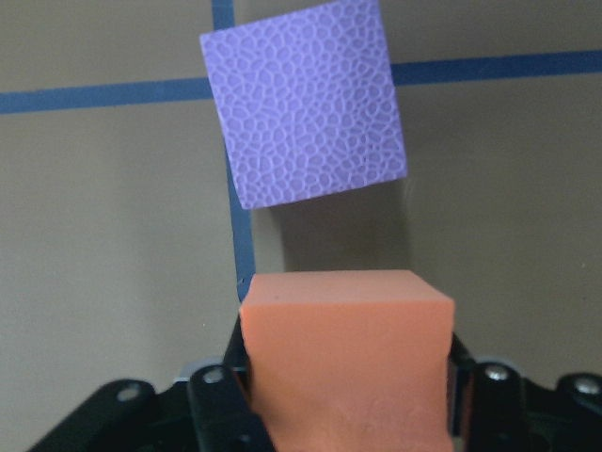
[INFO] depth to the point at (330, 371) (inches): 4.8
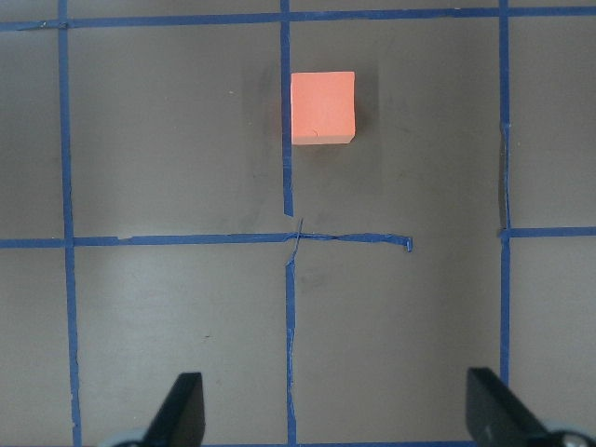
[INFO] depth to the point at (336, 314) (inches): 19.0
